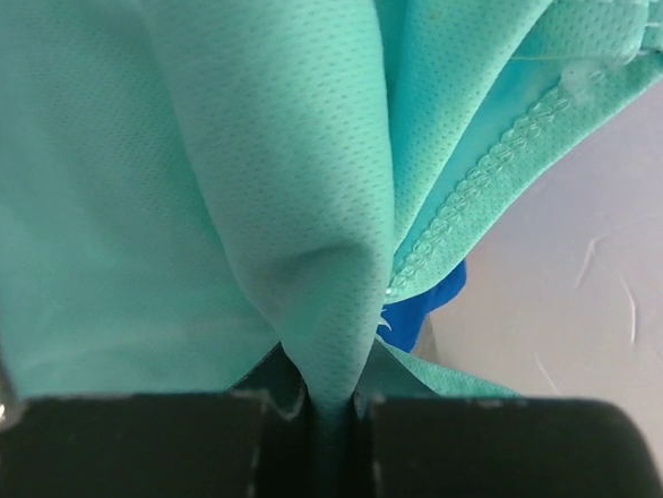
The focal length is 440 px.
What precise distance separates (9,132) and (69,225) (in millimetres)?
34

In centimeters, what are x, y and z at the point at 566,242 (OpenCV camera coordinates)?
(20.2, -0.5, 37.5)

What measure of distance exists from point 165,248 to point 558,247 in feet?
1.126

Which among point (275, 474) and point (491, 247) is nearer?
point (275, 474)

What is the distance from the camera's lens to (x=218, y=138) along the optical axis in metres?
0.083

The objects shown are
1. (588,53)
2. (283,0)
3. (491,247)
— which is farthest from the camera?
(491,247)

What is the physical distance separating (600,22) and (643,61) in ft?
0.052

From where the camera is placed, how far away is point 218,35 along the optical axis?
7.4cm

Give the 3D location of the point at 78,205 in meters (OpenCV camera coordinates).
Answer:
(-0.085, -0.015, 0.149)

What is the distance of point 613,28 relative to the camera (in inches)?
4.02

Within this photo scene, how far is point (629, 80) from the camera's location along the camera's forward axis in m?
0.109

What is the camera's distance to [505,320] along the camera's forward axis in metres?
0.437

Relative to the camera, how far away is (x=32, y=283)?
0.531 ft

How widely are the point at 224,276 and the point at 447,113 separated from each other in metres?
0.089

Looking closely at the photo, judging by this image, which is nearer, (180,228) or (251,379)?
(251,379)

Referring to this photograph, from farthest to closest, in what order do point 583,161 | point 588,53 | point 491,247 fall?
point 491,247 → point 583,161 → point 588,53

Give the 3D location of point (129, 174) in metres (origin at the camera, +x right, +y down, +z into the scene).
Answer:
(-0.063, -0.023, 0.137)

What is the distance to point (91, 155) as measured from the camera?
0.138 metres

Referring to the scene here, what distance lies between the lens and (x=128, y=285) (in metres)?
0.158

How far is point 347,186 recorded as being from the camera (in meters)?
0.083

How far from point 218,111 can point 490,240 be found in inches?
14.80

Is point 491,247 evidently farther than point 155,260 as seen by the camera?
Yes

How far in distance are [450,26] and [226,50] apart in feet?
0.156
